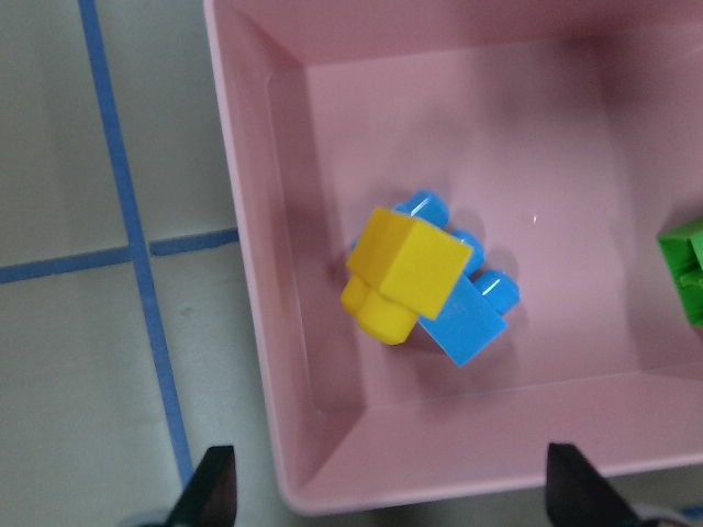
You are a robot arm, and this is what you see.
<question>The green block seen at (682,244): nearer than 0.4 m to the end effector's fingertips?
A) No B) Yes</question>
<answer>B)</answer>
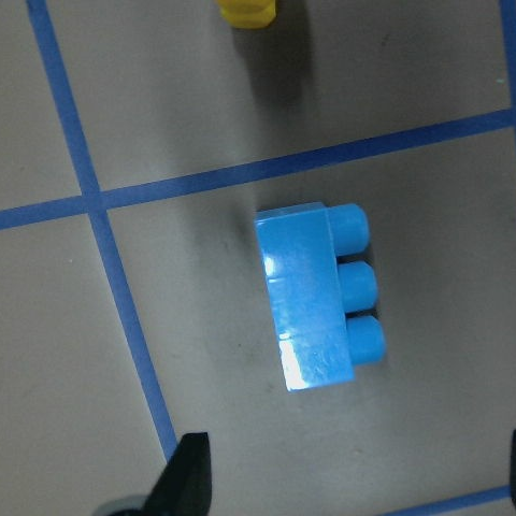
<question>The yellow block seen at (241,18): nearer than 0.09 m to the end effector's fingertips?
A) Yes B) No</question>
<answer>B)</answer>
